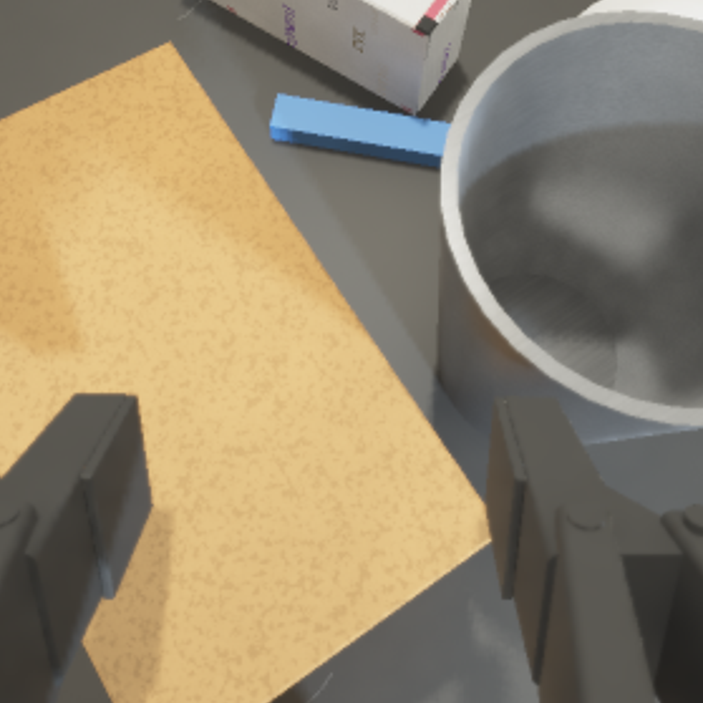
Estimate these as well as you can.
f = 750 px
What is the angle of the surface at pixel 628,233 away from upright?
About 7°.
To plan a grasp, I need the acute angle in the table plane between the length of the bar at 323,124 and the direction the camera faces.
About 83°.
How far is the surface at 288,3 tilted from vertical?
About 0°.
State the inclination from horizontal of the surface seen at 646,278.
About 83°.
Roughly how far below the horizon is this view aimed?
About 74°.
